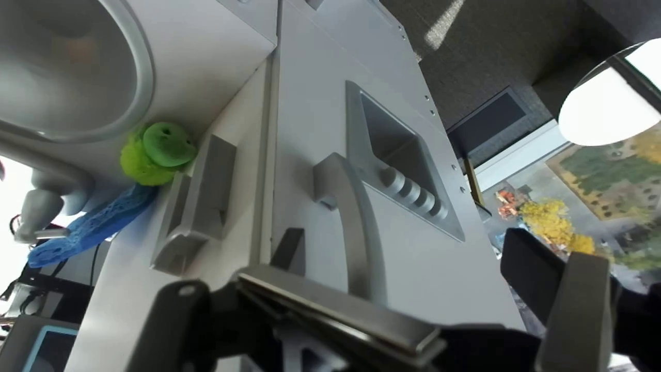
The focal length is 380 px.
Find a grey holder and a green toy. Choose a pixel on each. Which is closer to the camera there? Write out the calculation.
Grey holder: pixel (198, 201), depth ≈ 19.9 cm
Green toy: pixel (160, 153), depth ≈ 29.1 cm
Compare the depths: 19.9 < 29.1
Answer: grey holder
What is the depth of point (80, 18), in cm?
28.8
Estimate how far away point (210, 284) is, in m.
0.182
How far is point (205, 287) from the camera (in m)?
0.111
